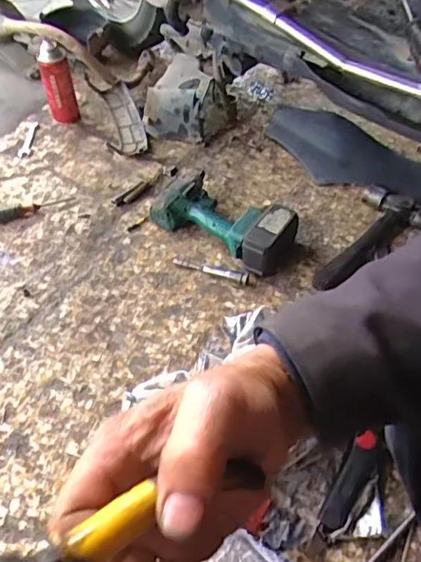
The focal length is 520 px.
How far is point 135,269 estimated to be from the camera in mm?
904

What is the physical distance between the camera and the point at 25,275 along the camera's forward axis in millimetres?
894

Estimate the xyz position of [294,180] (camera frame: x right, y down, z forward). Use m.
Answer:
(0.171, -0.203, 1.060)

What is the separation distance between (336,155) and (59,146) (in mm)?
579

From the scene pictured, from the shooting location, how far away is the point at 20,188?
1.028 metres

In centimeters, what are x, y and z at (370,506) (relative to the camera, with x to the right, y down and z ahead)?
(19.9, 28.0, 65.0)

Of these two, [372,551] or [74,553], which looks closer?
[74,553]

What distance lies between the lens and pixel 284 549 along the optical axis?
61.9 centimetres

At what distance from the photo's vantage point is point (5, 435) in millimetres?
712

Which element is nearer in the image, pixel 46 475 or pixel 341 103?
pixel 46 475

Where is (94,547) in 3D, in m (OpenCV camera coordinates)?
(-0.041, 0.095, 0.185)

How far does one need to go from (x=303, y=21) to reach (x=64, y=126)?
60.4 cm

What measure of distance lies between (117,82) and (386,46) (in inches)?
23.74

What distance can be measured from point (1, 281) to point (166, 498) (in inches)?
30.51

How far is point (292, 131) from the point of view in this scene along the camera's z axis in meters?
1.102

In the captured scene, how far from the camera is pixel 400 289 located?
295mm

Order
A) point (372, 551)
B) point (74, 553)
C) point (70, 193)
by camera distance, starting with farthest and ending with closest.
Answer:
1. point (70, 193)
2. point (372, 551)
3. point (74, 553)

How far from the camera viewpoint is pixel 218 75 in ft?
3.733

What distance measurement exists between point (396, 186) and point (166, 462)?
97.2cm

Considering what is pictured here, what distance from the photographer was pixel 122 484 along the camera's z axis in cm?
21.9

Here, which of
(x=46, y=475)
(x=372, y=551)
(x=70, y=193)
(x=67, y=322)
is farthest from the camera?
(x=70, y=193)

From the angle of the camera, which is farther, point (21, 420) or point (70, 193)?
point (70, 193)

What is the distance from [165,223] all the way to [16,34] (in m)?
0.652
